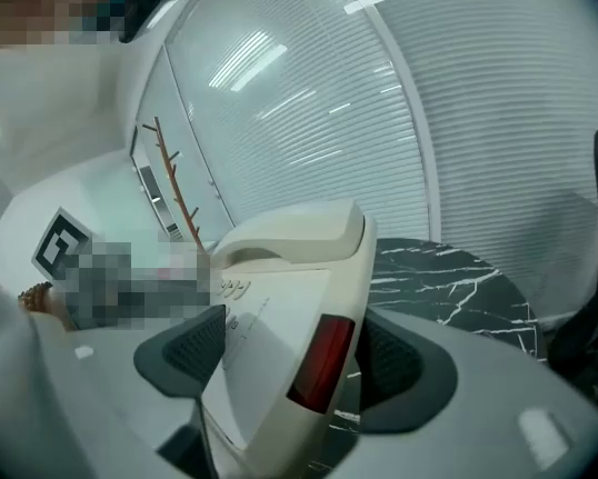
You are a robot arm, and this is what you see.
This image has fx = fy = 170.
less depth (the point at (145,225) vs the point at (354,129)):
the point at (354,129)
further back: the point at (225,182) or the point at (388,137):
the point at (225,182)
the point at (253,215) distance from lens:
35.9 inches
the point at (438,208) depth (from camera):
18.5 inches
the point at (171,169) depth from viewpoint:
32.3 inches
